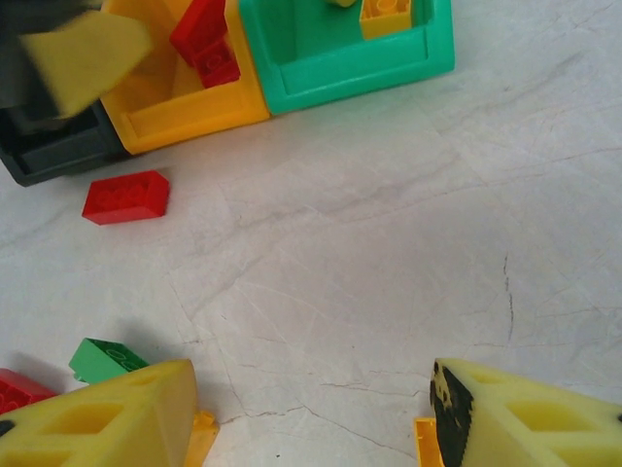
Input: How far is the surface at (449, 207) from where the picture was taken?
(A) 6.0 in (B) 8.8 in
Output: B
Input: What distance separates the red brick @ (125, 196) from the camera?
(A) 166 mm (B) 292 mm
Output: B
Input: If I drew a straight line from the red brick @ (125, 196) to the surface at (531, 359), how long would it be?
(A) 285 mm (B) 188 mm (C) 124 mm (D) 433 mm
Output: A
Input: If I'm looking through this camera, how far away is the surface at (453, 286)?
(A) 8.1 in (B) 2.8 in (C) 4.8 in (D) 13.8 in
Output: A
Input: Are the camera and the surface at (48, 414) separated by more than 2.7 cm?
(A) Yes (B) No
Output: A
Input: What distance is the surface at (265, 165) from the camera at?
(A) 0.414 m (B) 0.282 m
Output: B
